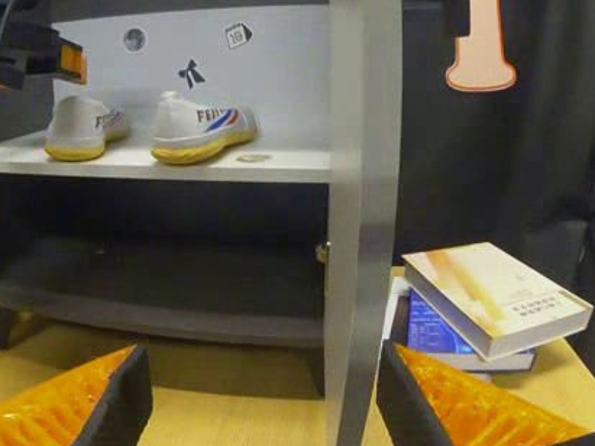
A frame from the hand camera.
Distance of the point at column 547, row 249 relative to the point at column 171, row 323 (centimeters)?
About 87.9 centimeters apart.
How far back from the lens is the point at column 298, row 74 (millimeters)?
Depth: 673 millimeters.
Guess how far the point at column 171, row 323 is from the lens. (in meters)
Approximately 0.495 meters.
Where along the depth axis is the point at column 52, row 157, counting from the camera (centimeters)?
Estimated at 45.3 centimeters.
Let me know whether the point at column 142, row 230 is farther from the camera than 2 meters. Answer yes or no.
no
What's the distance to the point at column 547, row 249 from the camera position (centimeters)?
98.8 centimeters from the camera.
